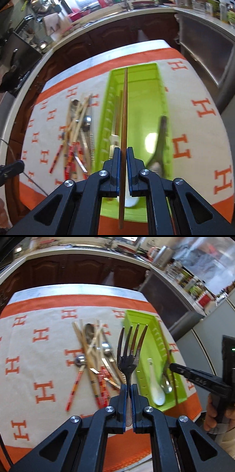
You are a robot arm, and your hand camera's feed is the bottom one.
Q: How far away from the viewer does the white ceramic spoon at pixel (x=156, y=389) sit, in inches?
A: 10.3 inches
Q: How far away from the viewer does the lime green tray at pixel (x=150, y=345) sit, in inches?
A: 13.7 inches
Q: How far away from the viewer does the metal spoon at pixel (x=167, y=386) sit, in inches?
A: 10.9 inches
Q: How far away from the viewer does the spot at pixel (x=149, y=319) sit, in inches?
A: 14.9 inches
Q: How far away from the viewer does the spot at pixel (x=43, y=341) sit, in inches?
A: 9.3 inches
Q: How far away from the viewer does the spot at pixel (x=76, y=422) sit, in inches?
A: 2.4 inches
